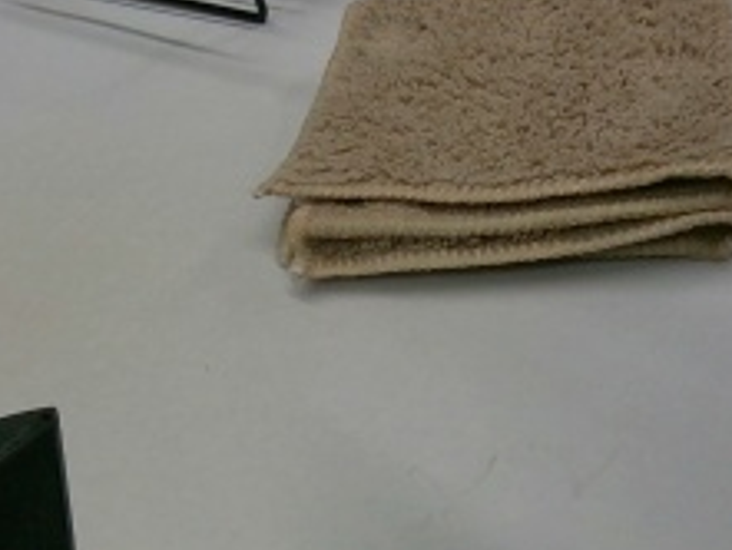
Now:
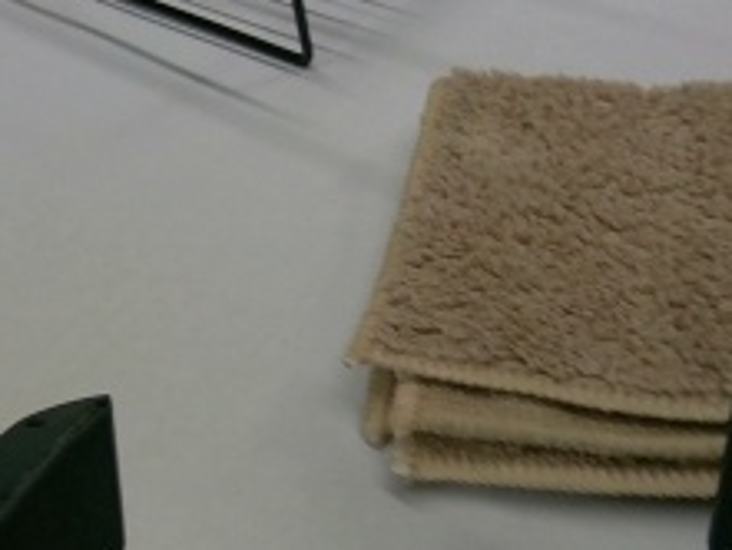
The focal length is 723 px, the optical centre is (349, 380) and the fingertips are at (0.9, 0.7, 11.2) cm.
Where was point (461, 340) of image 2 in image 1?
[345, 170]
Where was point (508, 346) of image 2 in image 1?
[379, 166]
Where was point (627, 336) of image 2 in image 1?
[478, 153]
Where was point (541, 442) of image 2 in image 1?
[402, 232]
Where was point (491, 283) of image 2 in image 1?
[373, 129]
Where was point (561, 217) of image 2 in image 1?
[437, 81]
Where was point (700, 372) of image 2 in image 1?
[529, 166]
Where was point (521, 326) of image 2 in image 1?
[391, 153]
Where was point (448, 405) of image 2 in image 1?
[331, 215]
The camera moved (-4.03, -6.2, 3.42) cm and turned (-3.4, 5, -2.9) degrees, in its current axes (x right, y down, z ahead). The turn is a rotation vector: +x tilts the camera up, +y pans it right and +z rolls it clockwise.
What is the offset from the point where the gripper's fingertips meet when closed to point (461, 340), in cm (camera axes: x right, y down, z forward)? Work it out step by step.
Match in image 1: (345, 170)
Lens distortion: small
Corrected for the turn = (345, 170) rotated by (3.4, -5, 2.9) degrees = (293, 120)
Parallax in y = 120 − 340 = -220 px
Pixels from centre = 120 − 380 = -260 px
Depth = (focal length × move down − pixels from centre × move ahead) / parallax = (723 × (-6.2) − (-260) × 3.42) / (-220) = (-4482.6 − (-889.2)) / (-220) = -3593.4 / (-220) = 16.3 cm
Right of the camera = (x − centre x) × depth / focal length = (461 − 349) × 16.3 / 723 = 2.5 cm
Down from the camera = (y − centre y) × depth / focal length = (340 − 380) × 16.3 / 723 = -0.9 cm
From the fingertips = (right, down, depth) − fingertips = (2.5, -0.9, 16.3) − (0.9, 0.7, 11.2) = (1.6, -1.6, 5.1) cm
Would the fingertips close on that exact spot? no
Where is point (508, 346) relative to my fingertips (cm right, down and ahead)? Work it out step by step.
Match in image 1: (379, 166)
Lens distortion: small
Corrected for the turn = (379, 166) rotated by (3.4, -5, 2.9) degrees = (328, 119)
Parallax in y = 119 − 346 = -227 px
Pixels from centre = 119 − 380 = -261 px
Depth = (focal length × move down − pixels from centre × move ahead) / parallax = (723 × (-6.2) − (-261) × 3.42) / (-227) = (-4482.6 − (-892.62)) / (-227) = -3589.98 / (-227) = 15.8 cm
Right of the camera = (x − centre x) × depth / focal length = (508 − 349) × 15.8 / 723 = 3.5 cm
Down from the camera = (y − centre y) × depth / focal length = (346 − 380) × 15.8 / 723 = -0.7 cm
From the fingertips = (right, down, depth) − fingertips = (3.5, -0.7, 15.8) − (0.9, 0.7, 11.2) = (2.6, -1.4, 4.6) cm
Would the fingertips close on that exact spot? no
